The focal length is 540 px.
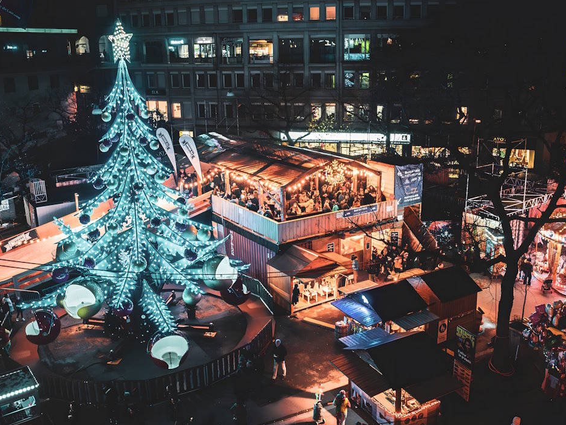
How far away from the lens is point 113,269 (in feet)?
61.0

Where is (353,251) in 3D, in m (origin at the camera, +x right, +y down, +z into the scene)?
(3.40, 1.86, 25.82)

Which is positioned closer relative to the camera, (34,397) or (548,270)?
(34,397)

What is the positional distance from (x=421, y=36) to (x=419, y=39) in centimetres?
41

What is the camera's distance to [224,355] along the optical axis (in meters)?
17.7

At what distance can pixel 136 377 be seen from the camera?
17.1m

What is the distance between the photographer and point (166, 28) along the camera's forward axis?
1997 inches

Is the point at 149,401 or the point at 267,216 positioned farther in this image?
the point at 267,216

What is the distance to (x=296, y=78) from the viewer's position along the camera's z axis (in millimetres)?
47346

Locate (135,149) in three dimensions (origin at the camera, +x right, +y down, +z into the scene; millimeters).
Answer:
(-4737, -2038, 17563)

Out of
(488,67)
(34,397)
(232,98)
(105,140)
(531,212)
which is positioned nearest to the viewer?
(34,397)

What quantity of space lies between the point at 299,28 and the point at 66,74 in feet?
73.0

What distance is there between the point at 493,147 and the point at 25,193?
106 feet

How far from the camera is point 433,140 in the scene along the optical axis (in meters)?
43.0

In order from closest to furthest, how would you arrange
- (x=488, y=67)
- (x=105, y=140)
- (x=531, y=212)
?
(x=105, y=140)
(x=531, y=212)
(x=488, y=67)

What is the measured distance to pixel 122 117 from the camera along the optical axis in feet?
56.3

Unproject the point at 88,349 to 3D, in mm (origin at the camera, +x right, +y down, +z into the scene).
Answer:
(-6636, 4662, 18789)

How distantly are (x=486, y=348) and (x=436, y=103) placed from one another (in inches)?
1023

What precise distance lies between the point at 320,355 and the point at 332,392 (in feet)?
7.28

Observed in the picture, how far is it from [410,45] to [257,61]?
13800 mm

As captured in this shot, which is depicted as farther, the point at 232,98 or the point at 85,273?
the point at 232,98

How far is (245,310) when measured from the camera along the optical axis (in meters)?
21.2

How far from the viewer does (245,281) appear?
2294cm
